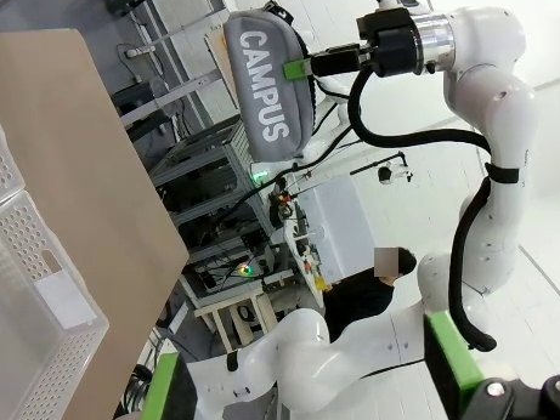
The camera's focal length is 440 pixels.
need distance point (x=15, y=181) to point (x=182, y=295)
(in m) I get 2.379 metres.
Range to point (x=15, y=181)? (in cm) Approximately 47.4 centimetres.
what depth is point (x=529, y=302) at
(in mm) 2984 millimetres, roughly.
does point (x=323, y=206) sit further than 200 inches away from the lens no
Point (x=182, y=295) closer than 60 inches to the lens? no
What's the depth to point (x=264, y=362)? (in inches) It's roughly 33.9 inches from the lens.
